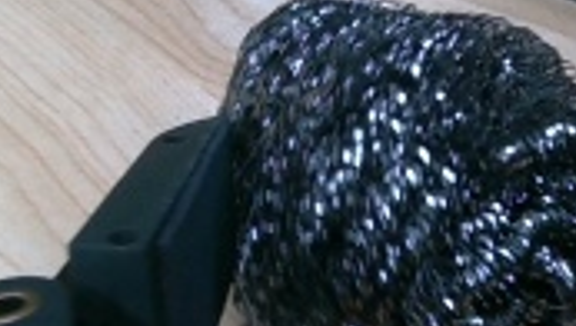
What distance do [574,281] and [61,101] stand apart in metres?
0.11

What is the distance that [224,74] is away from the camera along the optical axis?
0.15 meters

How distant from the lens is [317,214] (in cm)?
8.0

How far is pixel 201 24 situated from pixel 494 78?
90 mm

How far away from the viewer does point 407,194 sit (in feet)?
0.25

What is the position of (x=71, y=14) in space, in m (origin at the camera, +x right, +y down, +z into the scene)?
(-0.047, -0.033, 0.163)

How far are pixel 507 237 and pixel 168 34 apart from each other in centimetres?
10.3

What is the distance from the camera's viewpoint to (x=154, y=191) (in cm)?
7.9

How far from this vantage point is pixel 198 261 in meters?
0.08

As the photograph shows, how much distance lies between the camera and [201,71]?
15.3 cm

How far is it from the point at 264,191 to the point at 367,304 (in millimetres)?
19

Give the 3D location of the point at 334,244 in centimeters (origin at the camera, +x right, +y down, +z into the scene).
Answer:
(0.5, 0.9, 8.0)

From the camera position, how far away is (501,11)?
0.501 feet

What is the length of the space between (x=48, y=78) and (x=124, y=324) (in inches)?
3.84

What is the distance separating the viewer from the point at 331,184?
0.08 metres

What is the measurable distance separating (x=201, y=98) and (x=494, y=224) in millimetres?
86

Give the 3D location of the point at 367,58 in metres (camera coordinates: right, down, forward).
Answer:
(0.010, -0.012, 0.084)

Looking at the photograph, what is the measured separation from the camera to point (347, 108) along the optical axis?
0.271 feet
